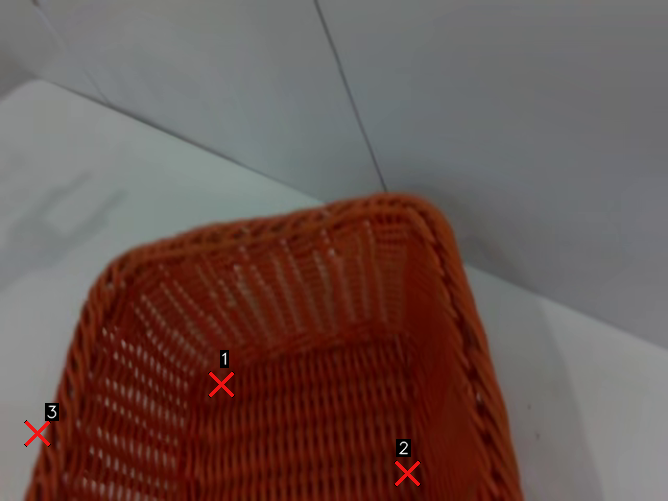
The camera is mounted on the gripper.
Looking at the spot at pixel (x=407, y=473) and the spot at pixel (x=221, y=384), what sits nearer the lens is the spot at pixel (x=407, y=473).
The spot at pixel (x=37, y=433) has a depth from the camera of 47.2 centimeters.
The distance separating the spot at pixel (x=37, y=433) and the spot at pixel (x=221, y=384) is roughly 14.3 centimeters.
